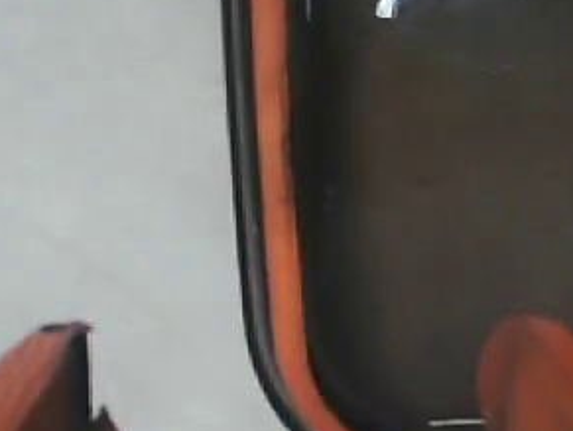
The spot at pixel column 359, row 290 is at a depth of 20.4 cm.
The spot at pixel column 449, row 284 is at a depth of 20.3 cm.
The spot at pixel column 34, row 67 is at a depth of 18.9 cm.
The spot at pixel column 245, row 168 is at a depth of 19.2 cm.
The spot at pixel column 121, row 16 is at a depth of 18.6 cm.
The spot at pixel column 93, row 325 is at a depth of 20.3 cm.
By my estimate, the spot at pixel column 406, row 166 is 19.6 cm from the camera.
